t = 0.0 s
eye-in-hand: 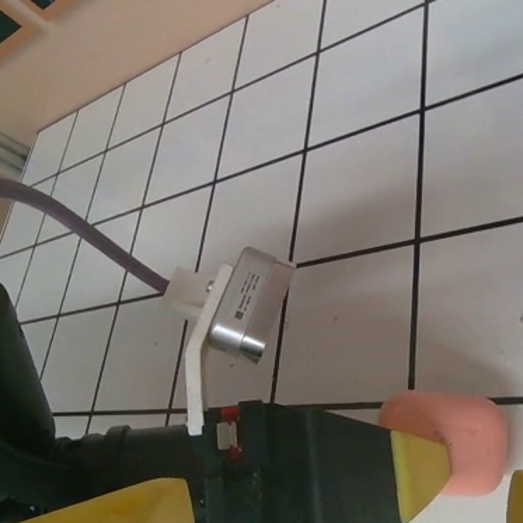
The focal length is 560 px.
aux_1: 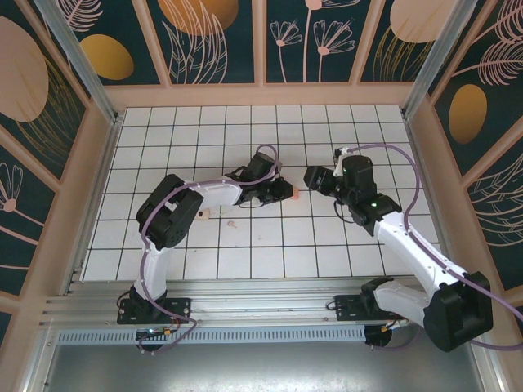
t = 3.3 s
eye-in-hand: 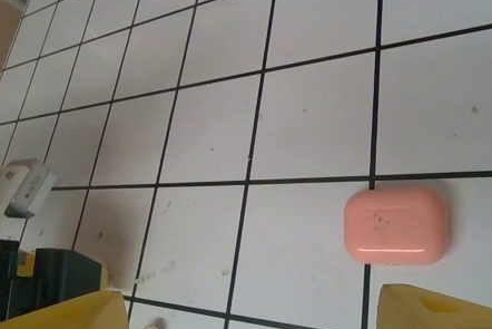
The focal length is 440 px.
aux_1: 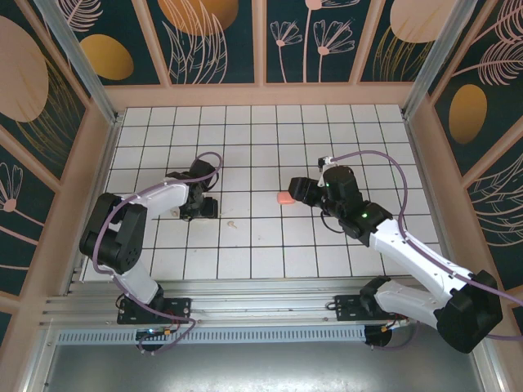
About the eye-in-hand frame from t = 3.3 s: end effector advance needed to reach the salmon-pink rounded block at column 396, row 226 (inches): 5.4
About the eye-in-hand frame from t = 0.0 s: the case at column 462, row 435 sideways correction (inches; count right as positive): 2.1
